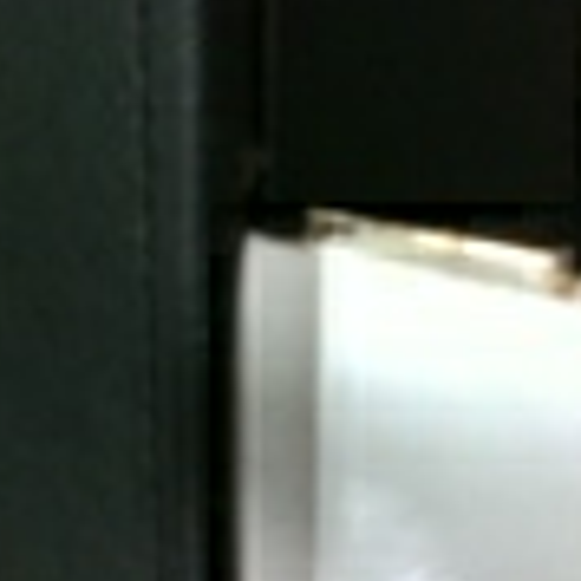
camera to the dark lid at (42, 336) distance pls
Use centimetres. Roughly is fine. 10 centimetres.
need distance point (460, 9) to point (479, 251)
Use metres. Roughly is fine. 0.03 metres.
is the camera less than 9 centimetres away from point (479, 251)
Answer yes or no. Yes.
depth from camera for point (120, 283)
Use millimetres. 81 millimetres.
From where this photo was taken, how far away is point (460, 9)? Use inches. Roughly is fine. 3 inches.
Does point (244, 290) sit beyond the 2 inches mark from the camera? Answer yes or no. Yes.
